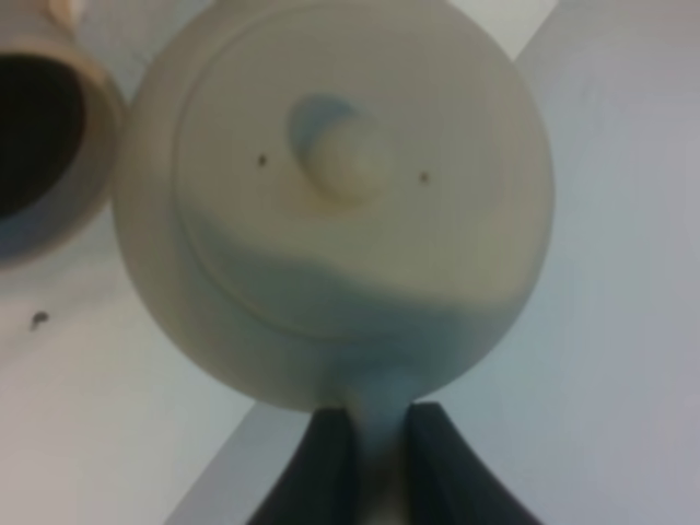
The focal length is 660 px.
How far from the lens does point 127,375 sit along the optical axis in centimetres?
28.6

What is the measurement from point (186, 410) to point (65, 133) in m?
0.226

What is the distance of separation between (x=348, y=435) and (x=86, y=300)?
16.2 centimetres

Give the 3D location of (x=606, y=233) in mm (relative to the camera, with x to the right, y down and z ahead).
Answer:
(150, -19, 385)

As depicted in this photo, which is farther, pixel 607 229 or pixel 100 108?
pixel 607 229

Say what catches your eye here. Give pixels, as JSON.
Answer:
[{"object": "teapot", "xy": [338, 197]}]

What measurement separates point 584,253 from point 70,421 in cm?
28.6

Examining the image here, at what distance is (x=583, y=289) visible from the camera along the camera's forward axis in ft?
1.266

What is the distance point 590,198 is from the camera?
39.0 cm

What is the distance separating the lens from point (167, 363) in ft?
1.005

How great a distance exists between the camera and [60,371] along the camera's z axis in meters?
0.250

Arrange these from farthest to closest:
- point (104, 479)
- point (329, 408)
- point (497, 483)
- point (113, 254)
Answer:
point (104, 479) > point (113, 254) > point (329, 408) > point (497, 483)

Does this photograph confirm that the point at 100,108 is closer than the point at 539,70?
Yes

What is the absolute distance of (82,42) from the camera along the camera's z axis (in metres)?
0.170

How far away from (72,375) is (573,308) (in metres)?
0.272

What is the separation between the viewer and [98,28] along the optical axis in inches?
6.75

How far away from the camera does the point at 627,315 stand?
14.84 inches

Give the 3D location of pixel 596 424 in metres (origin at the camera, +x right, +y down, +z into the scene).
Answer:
(0.142, 0.090, 0.379)
